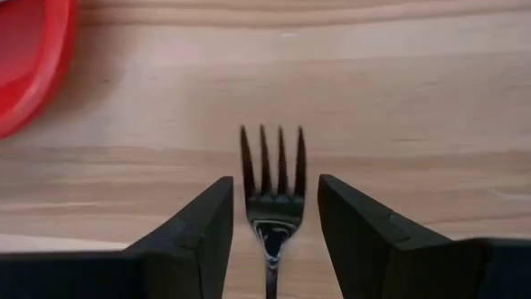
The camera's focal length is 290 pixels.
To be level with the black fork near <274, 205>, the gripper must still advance 17 millimeters.
